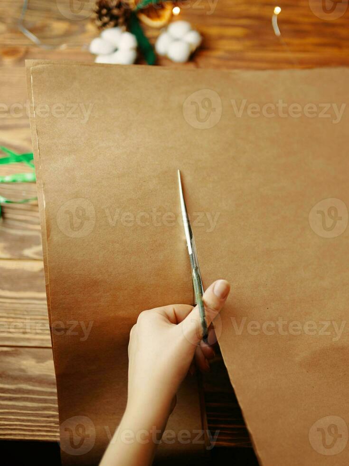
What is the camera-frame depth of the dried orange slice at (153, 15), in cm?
80.2
